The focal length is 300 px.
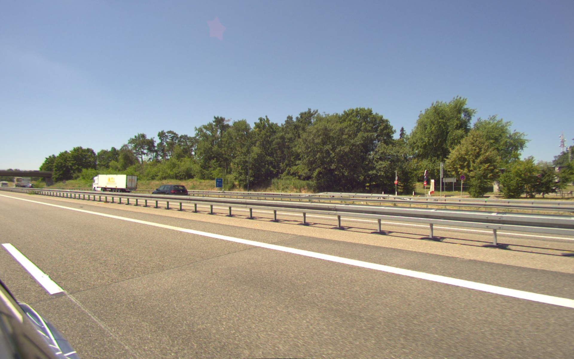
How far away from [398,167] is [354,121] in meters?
10.4

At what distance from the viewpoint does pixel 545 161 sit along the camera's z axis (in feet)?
107

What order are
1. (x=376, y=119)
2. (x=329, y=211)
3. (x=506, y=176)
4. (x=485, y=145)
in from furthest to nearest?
(x=376, y=119), (x=506, y=176), (x=485, y=145), (x=329, y=211)

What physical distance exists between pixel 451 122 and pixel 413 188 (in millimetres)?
18520

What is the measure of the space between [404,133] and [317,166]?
37.9 metres

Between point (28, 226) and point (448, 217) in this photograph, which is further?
point (28, 226)

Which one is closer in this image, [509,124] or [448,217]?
[448,217]

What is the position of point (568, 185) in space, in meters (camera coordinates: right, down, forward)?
(30.61, 0.67, 31.98)

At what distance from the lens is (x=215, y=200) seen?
12.8 metres

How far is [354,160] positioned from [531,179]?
26.1 m

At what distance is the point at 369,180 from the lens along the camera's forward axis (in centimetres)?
5844

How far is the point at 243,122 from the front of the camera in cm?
6989

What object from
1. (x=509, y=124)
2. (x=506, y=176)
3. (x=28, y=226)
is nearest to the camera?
(x=28, y=226)

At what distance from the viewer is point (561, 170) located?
33.3 meters

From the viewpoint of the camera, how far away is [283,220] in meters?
10.8

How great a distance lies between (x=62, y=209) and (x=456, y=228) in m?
18.4

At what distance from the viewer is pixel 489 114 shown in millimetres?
64281

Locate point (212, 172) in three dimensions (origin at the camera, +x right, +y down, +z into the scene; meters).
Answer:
(-16.47, -1.32, 70.47)

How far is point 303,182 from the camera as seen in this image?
5722 centimetres

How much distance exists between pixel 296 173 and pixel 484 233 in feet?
186

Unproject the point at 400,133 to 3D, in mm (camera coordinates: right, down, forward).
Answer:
(31062, -11452, 78514)

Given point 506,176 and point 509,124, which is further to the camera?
point 509,124

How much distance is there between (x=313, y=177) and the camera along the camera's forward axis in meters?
62.4
